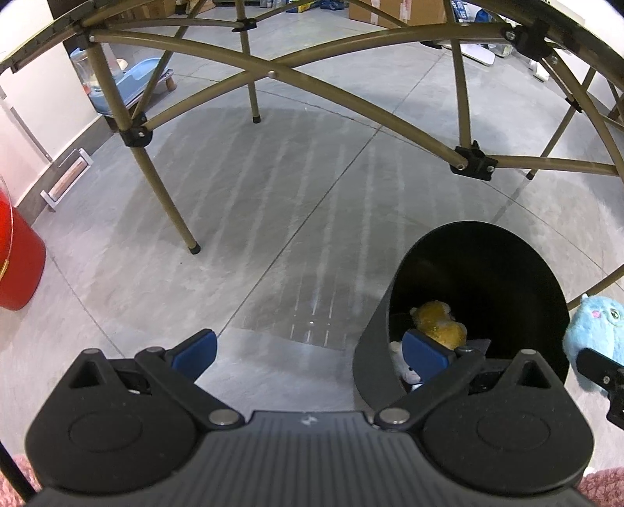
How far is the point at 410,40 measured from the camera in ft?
0.55

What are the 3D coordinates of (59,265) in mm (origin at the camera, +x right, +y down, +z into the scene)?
(-662, 13, 558)

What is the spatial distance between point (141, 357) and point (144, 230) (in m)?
0.62

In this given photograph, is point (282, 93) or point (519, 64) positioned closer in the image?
point (282, 93)

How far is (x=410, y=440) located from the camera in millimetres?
51

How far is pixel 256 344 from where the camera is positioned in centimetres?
48.7

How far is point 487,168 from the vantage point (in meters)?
0.25

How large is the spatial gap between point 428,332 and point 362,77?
0.91 metres

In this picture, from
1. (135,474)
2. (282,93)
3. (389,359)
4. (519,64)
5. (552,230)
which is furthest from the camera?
(519,64)

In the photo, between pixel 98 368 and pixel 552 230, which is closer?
pixel 98 368

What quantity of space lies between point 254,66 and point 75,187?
33.37 inches

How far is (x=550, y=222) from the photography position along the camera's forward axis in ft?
1.98

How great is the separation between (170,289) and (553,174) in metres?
1.16

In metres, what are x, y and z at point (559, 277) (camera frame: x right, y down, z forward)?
(0.626, 0.041, 0.532)

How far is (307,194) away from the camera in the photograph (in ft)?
2.07

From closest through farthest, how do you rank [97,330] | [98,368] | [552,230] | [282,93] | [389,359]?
[98,368] → [389,359] → [97,330] → [552,230] → [282,93]

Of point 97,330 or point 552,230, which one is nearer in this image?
point 97,330

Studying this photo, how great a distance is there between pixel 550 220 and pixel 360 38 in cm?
76.9

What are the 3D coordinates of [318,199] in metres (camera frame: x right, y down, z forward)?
(0.017, -0.133, 0.624)

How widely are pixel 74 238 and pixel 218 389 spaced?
0.57 m

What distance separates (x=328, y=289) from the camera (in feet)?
1.74

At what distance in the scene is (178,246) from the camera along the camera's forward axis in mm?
576

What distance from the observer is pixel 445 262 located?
33.5 centimetres
